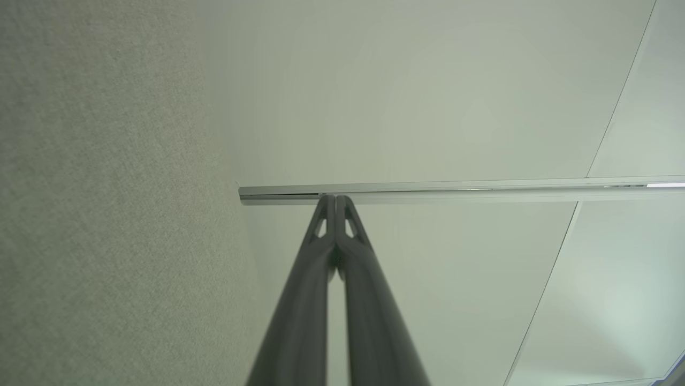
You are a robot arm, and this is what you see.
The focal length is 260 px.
Distance of the surface at <535, 325> from the lens?
0.950 meters

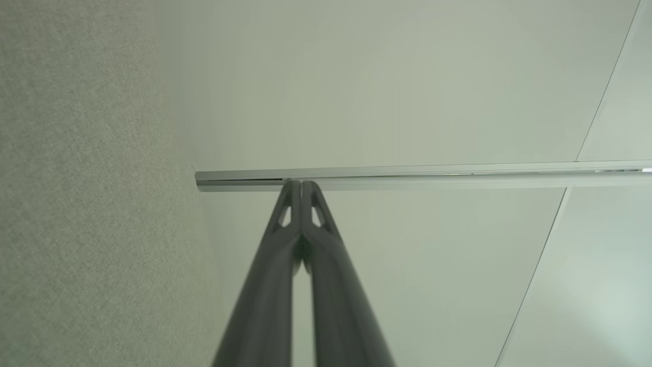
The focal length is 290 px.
Distance of the surface at <584, 142> from the lens?
0.724 meters

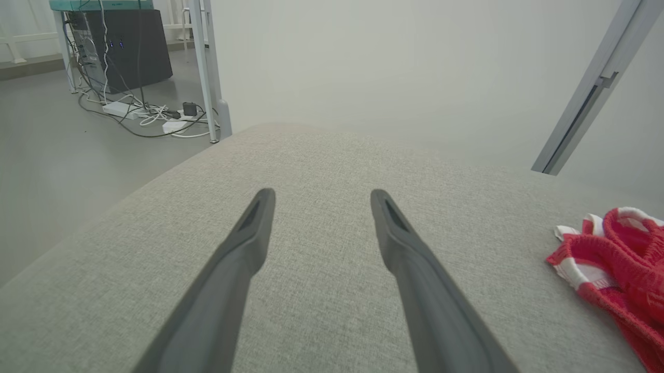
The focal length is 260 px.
Distance of the surface at <308, 89> from the lens?
0.808 meters

